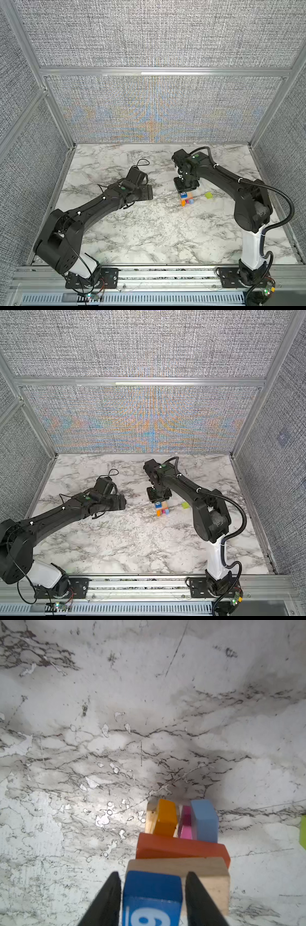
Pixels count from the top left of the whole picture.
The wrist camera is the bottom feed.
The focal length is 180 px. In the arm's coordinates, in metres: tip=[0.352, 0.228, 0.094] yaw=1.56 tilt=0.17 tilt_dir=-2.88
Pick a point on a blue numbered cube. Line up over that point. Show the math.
Blue numbered cube: pixel (152, 905)
Where the gripper would land: (151, 883)
Error right in the picture ≈ 0.001 m
Error up in the picture ≈ -0.005 m
Picture right, in the arm's axes = (cos(yaw), sin(yaw)) = (cos(1.56), sin(1.56)) = (0.011, 1.000)
Picture up, in the arm's axes = (-sin(yaw), cos(yaw)) = (-1.000, 0.011)
Move = error right × picture right + error up × picture up = 0.001 × (0.011, 1.000) + (-0.005) × (-1.000, 0.011) = (0.005, 0.001) m
Goal = tip + move = (0.352, 0.228) + (0.005, 0.001) = (0.357, 0.229) m
Distance to move = √(0.005² + 0.001²) = 0.005 m
Already lined up (within 0.02 m)? 0.005 < 0.02, so yes
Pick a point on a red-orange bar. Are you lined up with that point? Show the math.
Red-orange bar: pixel (182, 848)
Where the gripper would land: (151, 883)
Error right in the picture ≈ 0.019 m
Error up in the picture ≈ 0.001 m
Picture right, in the arm's axes = (cos(yaw), sin(yaw)) = (cos(1.56), sin(1.56)) = (0.011, 1.000)
Picture up, in the arm's axes = (-sin(yaw), cos(yaw)) = (-1.000, 0.011)
Move = error right × picture right + error up × picture up = 0.019 × (0.011, 1.000) + 0.001 × (-1.000, 0.011) = (-0.001, 0.019) m
Goal = tip + move = (0.352, 0.228) + (-0.001, 0.019) = (0.351, 0.247) m
Distance to move = √((-0.001)² + 0.019²) = 0.019 m
Lined up (within 0.02 m)? 0.019 < 0.02, so yes
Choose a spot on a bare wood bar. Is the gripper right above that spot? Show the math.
Bare wood bar: pixel (208, 876)
Where the gripper would land: (151, 883)
Error right in the picture ≈ 0.032 m
Error up in the picture ≈ -0.002 m
Picture right, in the arm's axes = (cos(yaw), sin(yaw)) = (cos(1.56), sin(1.56)) = (0.011, 1.000)
Picture up, in the arm's axes = (-sin(yaw), cos(yaw)) = (-1.000, 0.011)
Move = error right × picture right + error up × picture up = 0.032 × (0.011, 1.000) + (-0.002) × (-1.000, 0.011) = (0.002, 0.032) m
Goal = tip + move = (0.352, 0.228) + (0.002, 0.032) = (0.354, 0.260) m
Distance to move = √(0.002² + 0.032²) = 0.032 m
Lined up (within 0.02 m)? 0.032 ≥ 0.02, so no
